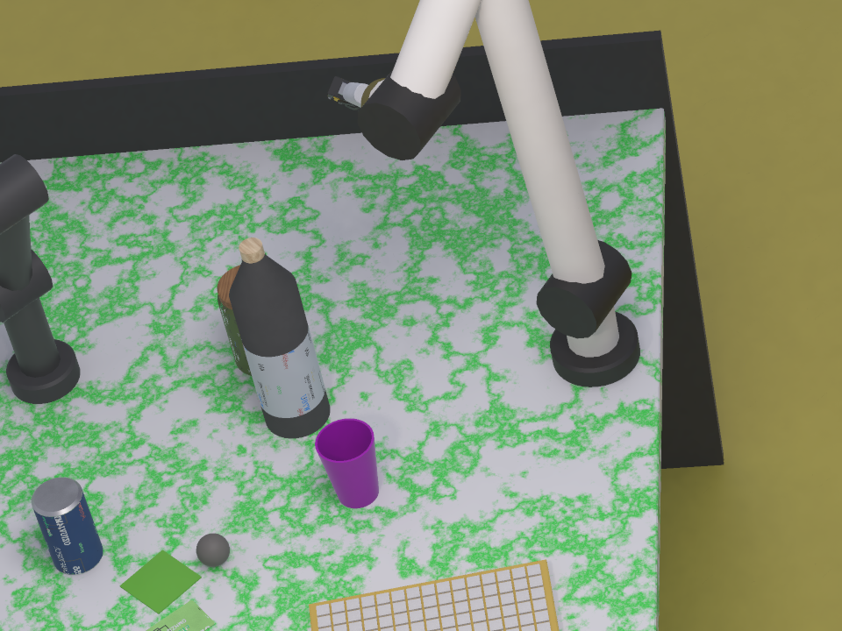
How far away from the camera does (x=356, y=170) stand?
4.601m

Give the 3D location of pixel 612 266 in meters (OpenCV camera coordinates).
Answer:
(0.246, -0.062, 4.150)

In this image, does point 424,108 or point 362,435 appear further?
point 362,435

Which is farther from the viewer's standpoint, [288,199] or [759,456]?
[759,456]

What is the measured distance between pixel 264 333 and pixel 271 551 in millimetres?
278

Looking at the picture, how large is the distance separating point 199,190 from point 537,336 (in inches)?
23.84

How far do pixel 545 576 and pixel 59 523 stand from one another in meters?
0.616

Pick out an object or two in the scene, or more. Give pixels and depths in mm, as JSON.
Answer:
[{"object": "tile", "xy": [160, 582], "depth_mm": 4104}, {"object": "cup", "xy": [350, 461], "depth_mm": 4062}]

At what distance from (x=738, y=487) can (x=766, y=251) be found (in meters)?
0.530

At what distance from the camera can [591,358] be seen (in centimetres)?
421.2

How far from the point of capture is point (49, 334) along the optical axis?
433.3 cm

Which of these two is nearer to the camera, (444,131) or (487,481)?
(487,481)

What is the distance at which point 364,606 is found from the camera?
13.124 ft

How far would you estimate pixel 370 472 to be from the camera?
4.102 meters

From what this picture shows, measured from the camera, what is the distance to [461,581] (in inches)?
157.57

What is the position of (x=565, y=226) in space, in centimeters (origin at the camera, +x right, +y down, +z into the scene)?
(18.1, -11.2, 405.8)

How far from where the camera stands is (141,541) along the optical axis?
416.3cm

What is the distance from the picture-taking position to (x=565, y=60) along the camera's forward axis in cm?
453.5
